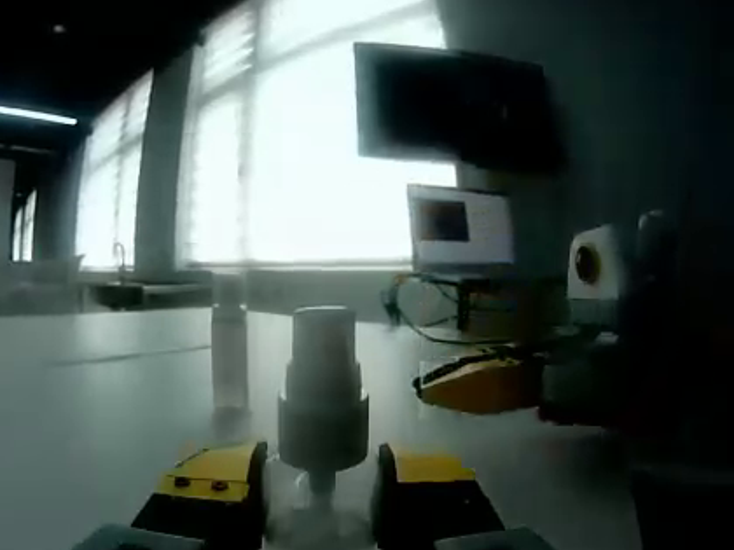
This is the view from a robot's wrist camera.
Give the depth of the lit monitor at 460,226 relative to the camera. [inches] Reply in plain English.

From where the picture was taken, the lit monitor at 460,226 is about 40.4 inches away.

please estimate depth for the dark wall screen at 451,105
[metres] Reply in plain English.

The dark wall screen at 451,105 is at a depth of 0.956 metres.

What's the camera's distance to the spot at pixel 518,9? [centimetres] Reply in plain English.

Looking through the camera, the spot at pixel 518,9 is about 106.4 centimetres away.

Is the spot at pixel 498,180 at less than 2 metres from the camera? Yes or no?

yes

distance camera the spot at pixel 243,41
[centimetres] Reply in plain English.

Seen from the camera, the spot at pixel 243,41 lies at a depth of 194.6 centimetres.

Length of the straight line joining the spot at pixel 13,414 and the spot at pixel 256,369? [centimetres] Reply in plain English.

Straight-line distance, the spot at pixel 13,414 to the spot at pixel 256,369: 30.0 centimetres.

